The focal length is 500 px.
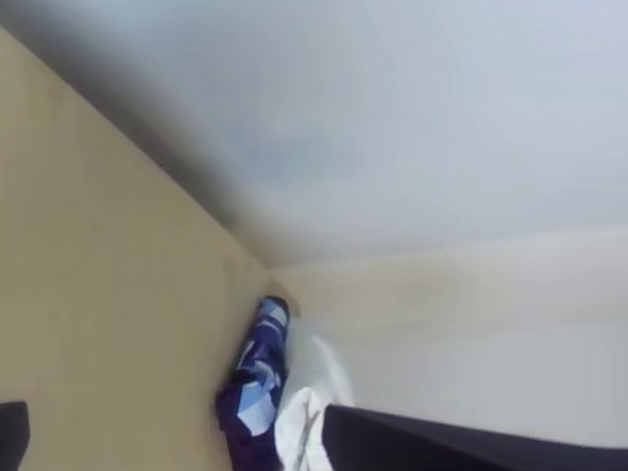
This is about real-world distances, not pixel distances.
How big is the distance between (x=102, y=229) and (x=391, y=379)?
42.73 inches

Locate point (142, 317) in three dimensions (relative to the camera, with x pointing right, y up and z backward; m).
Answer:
(-0.131, -0.062, -0.366)

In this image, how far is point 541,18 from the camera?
19.18 inches

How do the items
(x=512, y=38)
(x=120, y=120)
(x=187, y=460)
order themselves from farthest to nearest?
(x=120, y=120), (x=512, y=38), (x=187, y=460)

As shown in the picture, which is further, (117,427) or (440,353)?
(440,353)

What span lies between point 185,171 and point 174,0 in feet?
1.11

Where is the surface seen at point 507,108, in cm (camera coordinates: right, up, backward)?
(27.2, 17.3, -64.2)

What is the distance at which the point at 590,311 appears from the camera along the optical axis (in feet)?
4.95

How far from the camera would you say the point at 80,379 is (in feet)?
0.92

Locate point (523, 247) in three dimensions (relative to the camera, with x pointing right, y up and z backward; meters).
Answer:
(0.475, -0.015, -1.061)

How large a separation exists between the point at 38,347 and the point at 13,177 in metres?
0.10

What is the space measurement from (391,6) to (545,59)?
218 mm

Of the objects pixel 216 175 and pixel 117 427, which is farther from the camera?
pixel 216 175

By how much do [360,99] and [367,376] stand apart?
0.82m

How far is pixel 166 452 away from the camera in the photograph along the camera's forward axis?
1.206ft

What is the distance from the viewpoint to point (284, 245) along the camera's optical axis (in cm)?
105.6

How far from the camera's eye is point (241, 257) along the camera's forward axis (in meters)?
0.59

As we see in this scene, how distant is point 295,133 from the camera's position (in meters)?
0.68

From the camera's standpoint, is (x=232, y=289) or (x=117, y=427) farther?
(x=232, y=289)

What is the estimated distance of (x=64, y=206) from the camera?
0.969ft

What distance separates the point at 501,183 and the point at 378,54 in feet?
1.26

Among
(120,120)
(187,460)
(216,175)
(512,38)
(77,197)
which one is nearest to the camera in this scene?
(77,197)

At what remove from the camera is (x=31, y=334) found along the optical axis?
246 millimetres
